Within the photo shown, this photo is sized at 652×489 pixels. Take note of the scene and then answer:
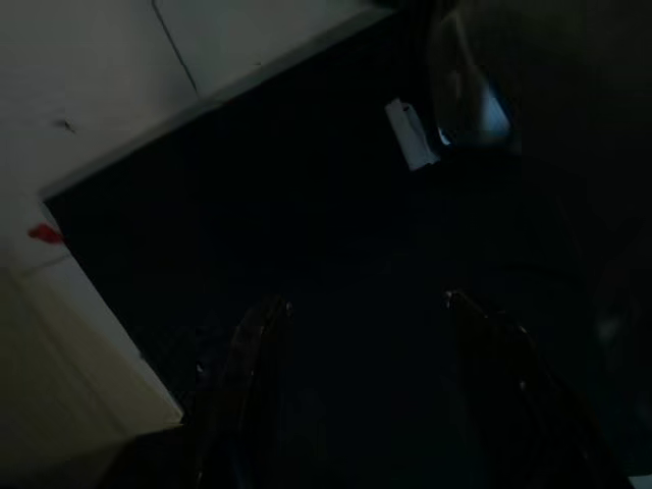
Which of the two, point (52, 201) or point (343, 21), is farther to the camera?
point (52, 201)

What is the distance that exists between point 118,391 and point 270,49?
0.743 metres

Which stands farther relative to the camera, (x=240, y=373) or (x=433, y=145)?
(x=433, y=145)

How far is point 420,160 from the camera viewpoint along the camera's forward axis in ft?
1.778

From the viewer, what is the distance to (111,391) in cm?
86.9

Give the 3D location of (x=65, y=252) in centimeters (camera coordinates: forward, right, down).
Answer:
(73.9, -47.2, 1.6)

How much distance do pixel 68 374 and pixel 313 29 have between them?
0.836 metres

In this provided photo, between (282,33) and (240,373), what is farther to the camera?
(282,33)

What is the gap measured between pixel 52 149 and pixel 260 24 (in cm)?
39.4

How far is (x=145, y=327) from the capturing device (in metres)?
0.776

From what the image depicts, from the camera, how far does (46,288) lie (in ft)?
2.559

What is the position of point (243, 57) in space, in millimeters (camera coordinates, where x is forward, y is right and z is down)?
(552, -114, -248)

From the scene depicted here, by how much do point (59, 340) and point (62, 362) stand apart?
54 mm

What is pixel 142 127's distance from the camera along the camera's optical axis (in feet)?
2.018

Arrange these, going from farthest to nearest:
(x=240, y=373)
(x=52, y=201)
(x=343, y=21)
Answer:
1. (x=52, y=201)
2. (x=343, y=21)
3. (x=240, y=373)

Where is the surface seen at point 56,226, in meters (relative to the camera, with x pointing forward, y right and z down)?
(0.717, -0.474, -0.029)

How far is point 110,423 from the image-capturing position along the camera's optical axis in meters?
0.899

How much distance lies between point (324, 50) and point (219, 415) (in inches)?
20.99

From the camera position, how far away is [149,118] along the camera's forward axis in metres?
0.609

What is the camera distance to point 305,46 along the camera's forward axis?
529mm

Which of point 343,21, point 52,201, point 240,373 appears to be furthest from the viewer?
point 52,201

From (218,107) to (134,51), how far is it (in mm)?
141

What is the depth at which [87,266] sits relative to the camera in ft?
2.434
